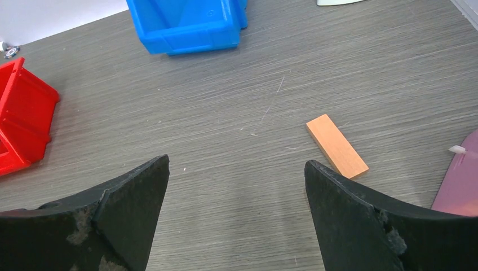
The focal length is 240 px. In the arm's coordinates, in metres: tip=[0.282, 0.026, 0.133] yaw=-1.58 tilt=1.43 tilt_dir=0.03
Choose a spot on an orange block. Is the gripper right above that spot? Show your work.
Orange block: at (336, 145)
Where the gripper would land: (271, 212)
Gap right in the image ≈ 0.074 m
Gap up in the image ≈ 0.059 m
Image right, in the arm's axes = (cos(yaw), sin(yaw)) = (cos(-1.58), sin(-1.58)) = (-0.009, -1.000)
Image up, in the arm's axes = (-sin(yaw), cos(yaw)) = (1.000, -0.009)
Move = gap right · image right + gap up · image up = 0.074 · (-0.009, -1.000) + 0.059 · (1.000, -0.009) = (0.058, -0.075) m
Goal = tip + move = (0.282, 0.026) + (0.058, -0.075) = (0.340, -0.049) m
Distance to move = √(0.058² + (-0.075)²) = 0.095 m
Lined up (within 0.02 m)? 0.095 ≥ 0.02, so no
